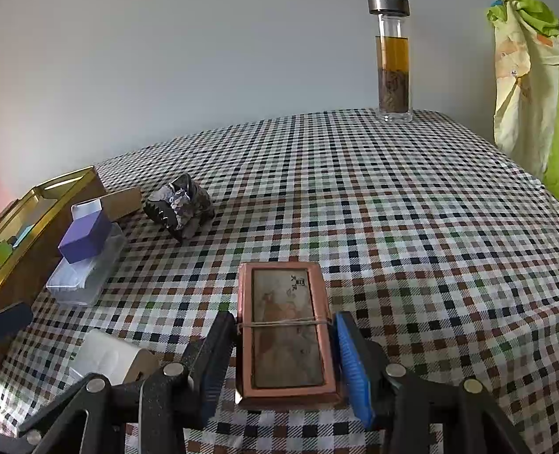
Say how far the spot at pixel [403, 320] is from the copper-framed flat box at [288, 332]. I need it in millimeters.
I'd say 66 millimeters.

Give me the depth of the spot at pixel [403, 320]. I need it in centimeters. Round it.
About 13 centimeters from the camera.

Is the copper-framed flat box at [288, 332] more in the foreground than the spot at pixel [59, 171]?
Yes

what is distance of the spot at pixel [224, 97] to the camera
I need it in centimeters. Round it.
Maybe 43 centimeters.

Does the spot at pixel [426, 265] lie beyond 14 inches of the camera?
No

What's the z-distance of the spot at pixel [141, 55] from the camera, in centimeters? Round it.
Close to 37 centimeters.

